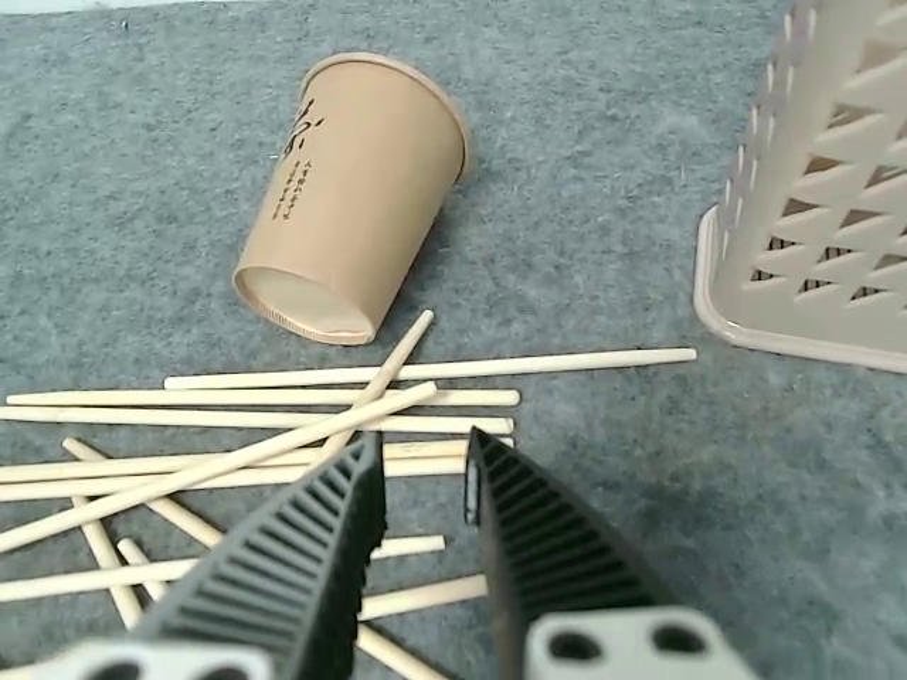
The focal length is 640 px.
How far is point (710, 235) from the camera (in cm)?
23.5
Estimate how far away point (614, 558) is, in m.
0.090
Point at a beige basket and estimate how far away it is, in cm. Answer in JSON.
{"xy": [801, 258], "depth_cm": 17.8}
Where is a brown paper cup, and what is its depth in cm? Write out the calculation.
Location: (373, 156)
Edges: (308, 336), (405, 65)
Size in pixels = √((405 - 308)² + (336 - 65)²) = 288 px
Physical size ≈ 9.9 cm
Depth = focal length × physical size / size in pixels = 640 × 9.9 / 288 = 22.0 cm
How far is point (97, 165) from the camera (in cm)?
30.9
